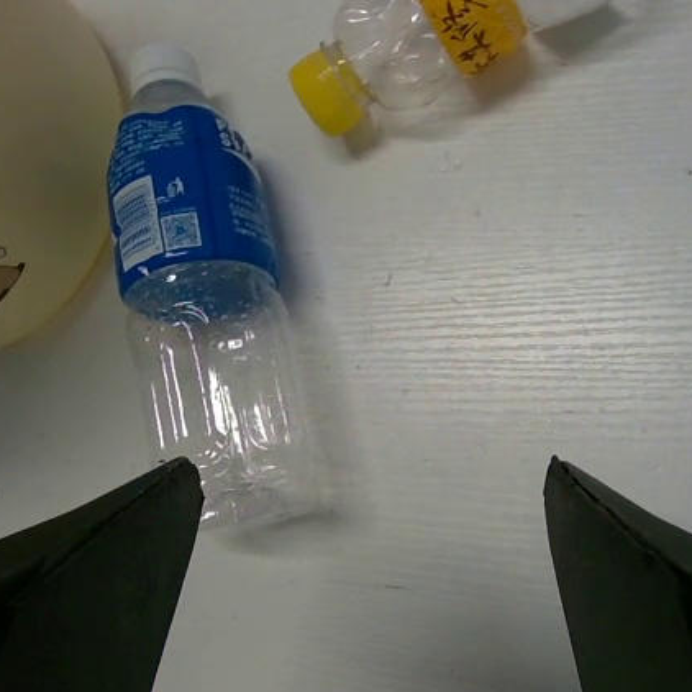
Need the blue-labelled bottle near column 195, row 261's length. Use centimetres.
Roughly 21.1 cm at its longest.
What's the minimum gripper opening that fits around the blue-labelled bottle near column 195, row 261 (centimetres)?
Around 6.1 cm, I'd say.
What's the 3D distance the small blue tag near column 186, row 187 to the yellow-capped bottle near column 396, row 53 (centimetres)?
Roughly 9.9 cm in a straight line.
